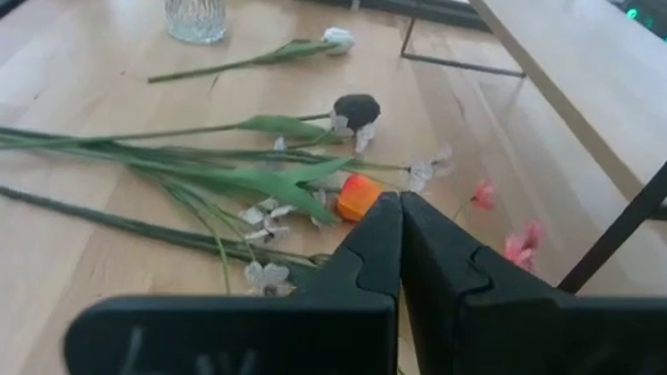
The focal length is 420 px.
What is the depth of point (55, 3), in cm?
48.4
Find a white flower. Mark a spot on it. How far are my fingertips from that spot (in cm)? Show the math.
Where the fingertips would meet: at (395, 215), depth ≈ 10.9 cm
White flower: at (268, 277), depth ≈ 25.9 cm
Ahead = object depth − fingertip depth = 25.9 − 10.9 = 15.0 cm
Right of the fingertips ≈ -6.5 cm
Down from the fingertips ≈ 6.4 cm
Total distance = √(ahead² + right² + down²) = √(15.0² + (-6.5)² + 6.4²) = 17.6 cm
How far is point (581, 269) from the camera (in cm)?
23.1
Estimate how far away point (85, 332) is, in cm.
3.4
